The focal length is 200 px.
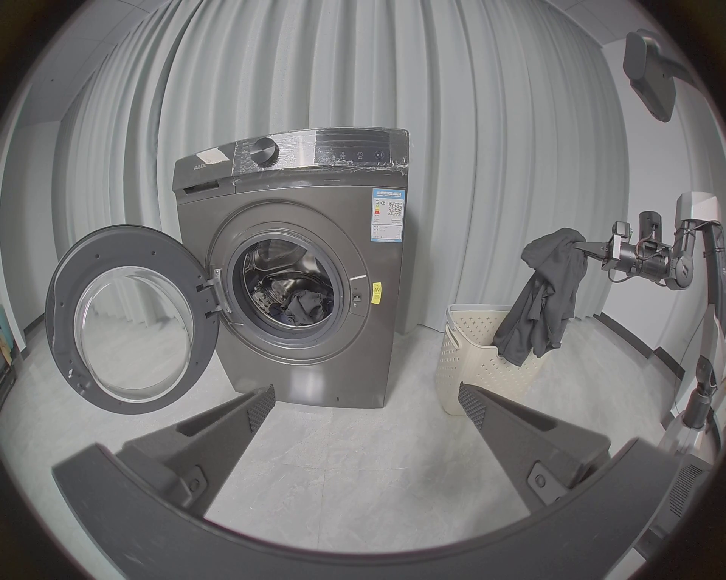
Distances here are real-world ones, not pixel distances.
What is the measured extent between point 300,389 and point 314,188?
1.993 feet

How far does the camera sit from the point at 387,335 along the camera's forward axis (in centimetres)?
50.7

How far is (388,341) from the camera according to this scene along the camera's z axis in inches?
20.24

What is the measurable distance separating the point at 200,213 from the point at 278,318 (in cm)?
42.4

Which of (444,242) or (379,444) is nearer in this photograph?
(379,444)

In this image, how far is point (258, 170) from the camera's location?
340mm

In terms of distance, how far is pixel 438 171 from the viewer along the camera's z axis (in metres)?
0.84

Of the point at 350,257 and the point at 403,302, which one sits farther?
the point at 403,302

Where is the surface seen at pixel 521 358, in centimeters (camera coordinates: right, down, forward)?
(38.8, 17.0, 38.2)

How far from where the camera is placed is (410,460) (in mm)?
474

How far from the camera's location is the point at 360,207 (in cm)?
38.2

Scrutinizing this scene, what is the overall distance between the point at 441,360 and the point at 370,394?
12.06 inches

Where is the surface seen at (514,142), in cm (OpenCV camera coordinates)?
(79.5, -77.0, 70.8)

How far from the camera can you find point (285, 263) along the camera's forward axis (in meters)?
0.74

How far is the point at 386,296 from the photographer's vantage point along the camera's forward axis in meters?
0.46

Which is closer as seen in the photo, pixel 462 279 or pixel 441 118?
pixel 441 118

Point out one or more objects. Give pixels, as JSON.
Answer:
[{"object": "open door", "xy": [128, 317]}]

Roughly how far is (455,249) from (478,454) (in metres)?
0.87
